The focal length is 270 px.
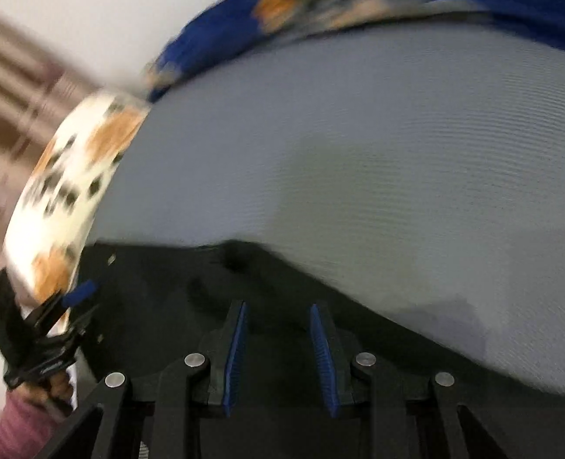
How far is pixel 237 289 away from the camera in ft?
0.62

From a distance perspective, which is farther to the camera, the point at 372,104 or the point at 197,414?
the point at 372,104

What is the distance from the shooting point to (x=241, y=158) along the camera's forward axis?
0.26 m

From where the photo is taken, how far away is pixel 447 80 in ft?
0.54

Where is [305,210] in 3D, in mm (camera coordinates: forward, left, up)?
(195, -16, 14)

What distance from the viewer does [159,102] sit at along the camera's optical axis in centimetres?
49.6

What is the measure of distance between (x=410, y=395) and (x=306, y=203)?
0.15 metres

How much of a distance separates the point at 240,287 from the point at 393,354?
11.5 cm

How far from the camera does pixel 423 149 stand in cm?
16.0

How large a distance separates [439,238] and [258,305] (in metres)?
0.12

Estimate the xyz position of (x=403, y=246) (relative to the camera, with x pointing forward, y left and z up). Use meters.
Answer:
(0.148, -0.072, -0.010)

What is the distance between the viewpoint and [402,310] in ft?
0.44

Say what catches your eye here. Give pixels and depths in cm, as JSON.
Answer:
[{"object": "pants", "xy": [174, 288], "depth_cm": 22.2}]

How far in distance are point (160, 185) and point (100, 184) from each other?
0.33 m

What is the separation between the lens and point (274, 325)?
16.3cm

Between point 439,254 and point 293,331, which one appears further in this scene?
point 293,331

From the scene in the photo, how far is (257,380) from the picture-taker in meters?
0.15

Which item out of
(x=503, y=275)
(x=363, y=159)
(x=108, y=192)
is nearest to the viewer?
(x=503, y=275)
